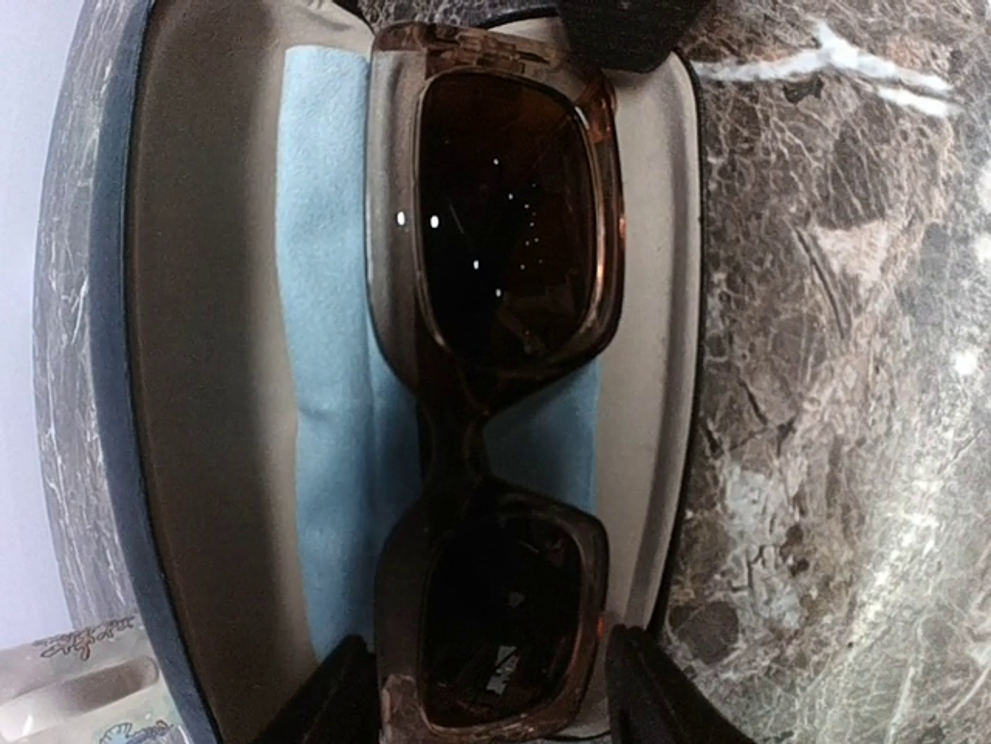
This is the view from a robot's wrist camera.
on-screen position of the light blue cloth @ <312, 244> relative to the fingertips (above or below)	above
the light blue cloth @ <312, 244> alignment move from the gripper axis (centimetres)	left: 3.1, then up: 7.3
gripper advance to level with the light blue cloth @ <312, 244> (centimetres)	2.3
